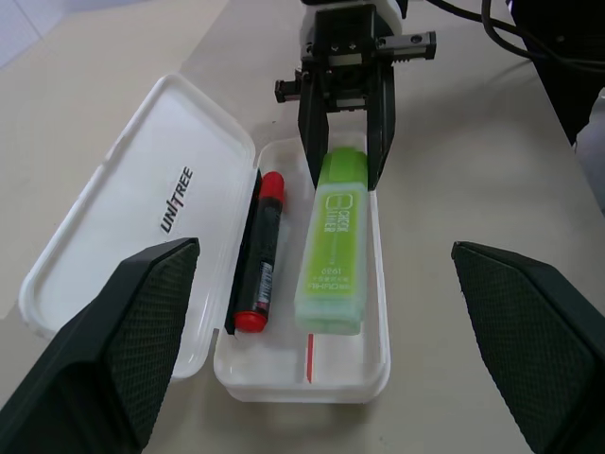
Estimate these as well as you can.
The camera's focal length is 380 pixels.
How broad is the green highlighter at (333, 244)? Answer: 27mm
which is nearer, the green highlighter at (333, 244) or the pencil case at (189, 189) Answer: the green highlighter
